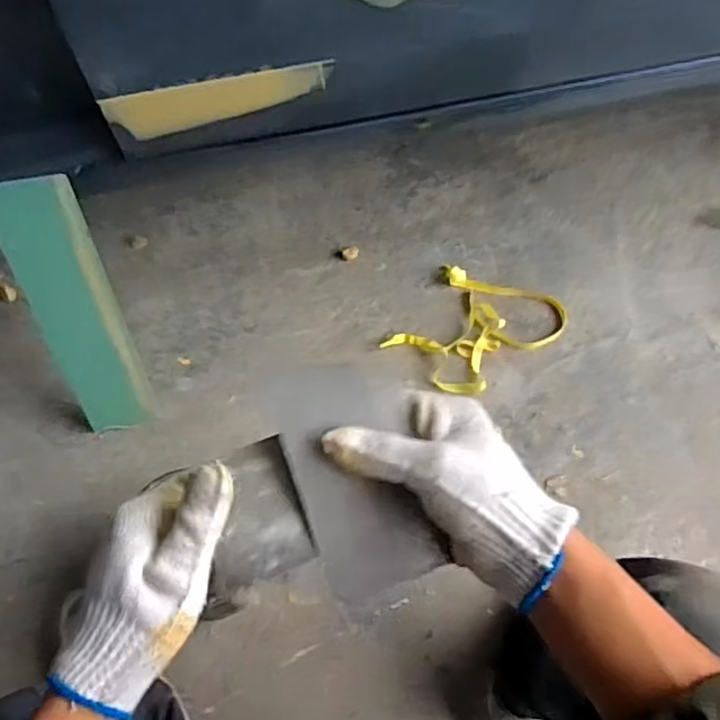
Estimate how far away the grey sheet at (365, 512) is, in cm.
36.8
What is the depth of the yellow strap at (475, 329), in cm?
106.6
